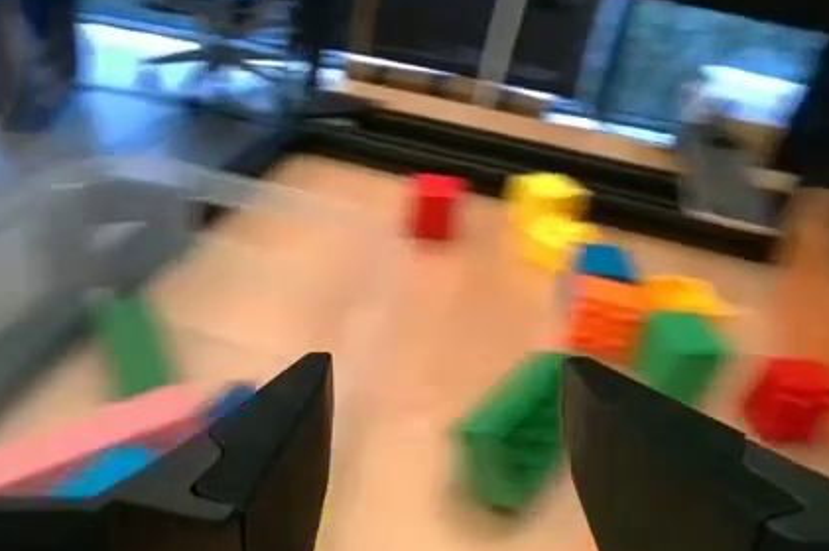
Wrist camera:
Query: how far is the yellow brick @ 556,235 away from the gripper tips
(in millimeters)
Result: 290 millimeters
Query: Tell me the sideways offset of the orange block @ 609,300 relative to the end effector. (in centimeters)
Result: 10.4 centimeters right
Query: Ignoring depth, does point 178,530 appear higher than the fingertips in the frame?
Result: no
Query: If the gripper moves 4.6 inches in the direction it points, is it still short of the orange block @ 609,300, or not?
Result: yes
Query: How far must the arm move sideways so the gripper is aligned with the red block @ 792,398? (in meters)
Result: 0.170 meters right
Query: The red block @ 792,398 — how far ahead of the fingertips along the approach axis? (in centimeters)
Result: 14.1 centimeters
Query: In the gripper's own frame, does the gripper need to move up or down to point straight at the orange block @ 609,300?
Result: down
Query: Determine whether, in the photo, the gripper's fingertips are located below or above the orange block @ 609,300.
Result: below
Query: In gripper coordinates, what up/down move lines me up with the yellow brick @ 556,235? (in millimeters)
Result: 52 millimeters down
